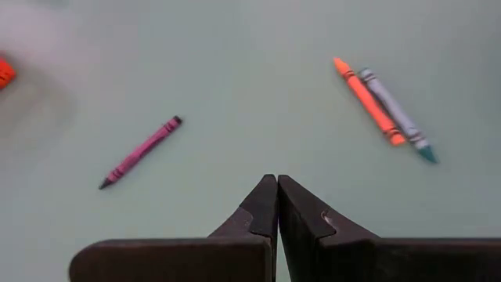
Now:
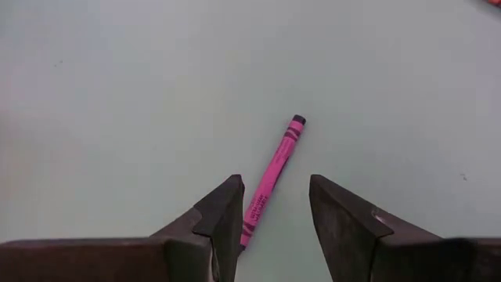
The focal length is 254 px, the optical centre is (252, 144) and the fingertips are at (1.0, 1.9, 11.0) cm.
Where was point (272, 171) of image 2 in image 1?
[146, 144]
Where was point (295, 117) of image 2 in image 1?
[175, 117]
